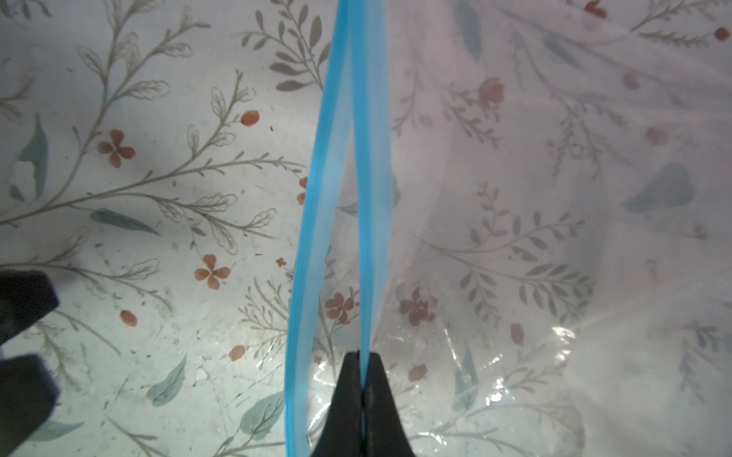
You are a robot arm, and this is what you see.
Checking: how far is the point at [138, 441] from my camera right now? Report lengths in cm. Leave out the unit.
11.7

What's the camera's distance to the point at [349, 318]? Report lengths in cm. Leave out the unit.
11.6

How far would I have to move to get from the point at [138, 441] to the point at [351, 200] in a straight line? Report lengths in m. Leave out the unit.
0.143

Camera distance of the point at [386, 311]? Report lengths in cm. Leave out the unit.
11.6

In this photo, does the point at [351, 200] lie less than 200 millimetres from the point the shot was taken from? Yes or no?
Yes

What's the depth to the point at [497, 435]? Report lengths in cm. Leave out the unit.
12.2

